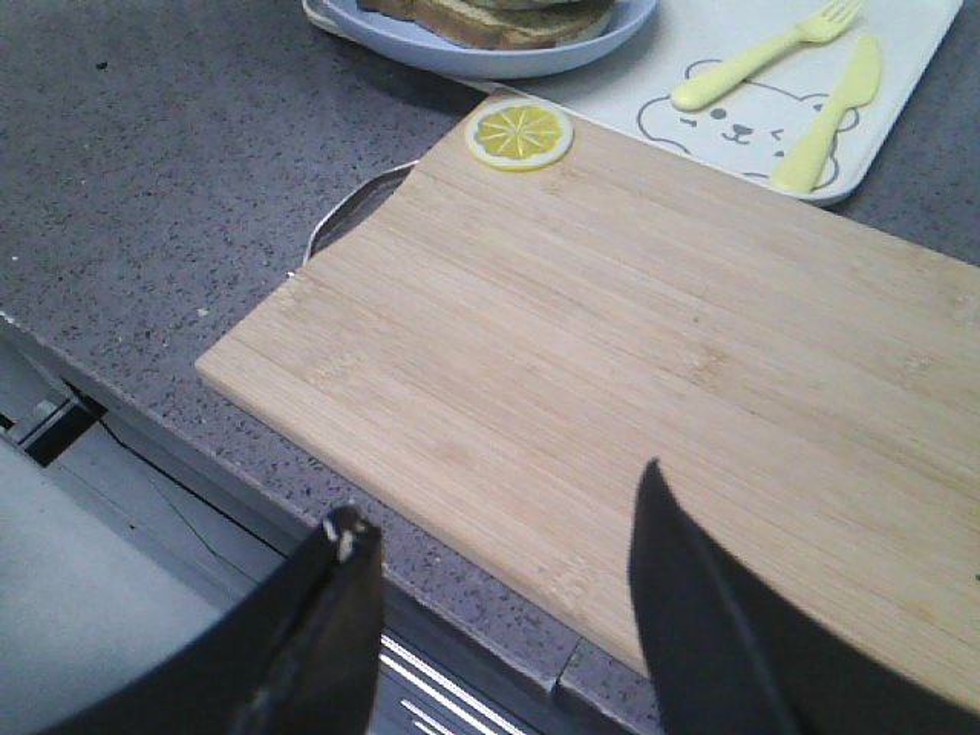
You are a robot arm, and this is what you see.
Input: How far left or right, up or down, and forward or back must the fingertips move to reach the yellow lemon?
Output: 11 millimetres to the right, 37 millimetres up, 327 millimetres forward
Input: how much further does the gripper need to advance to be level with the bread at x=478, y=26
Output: 384 millimetres
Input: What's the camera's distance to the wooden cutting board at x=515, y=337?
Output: 333 millimetres
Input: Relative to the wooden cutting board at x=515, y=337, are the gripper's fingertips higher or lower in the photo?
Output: lower
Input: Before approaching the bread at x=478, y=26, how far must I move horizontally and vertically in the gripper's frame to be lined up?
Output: 10 millimetres to the left, 92 millimetres up
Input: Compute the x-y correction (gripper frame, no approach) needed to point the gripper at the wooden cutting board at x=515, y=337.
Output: 9 millimetres to the right, 41 millimetres down
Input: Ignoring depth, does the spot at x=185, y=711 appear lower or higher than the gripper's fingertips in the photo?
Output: lower
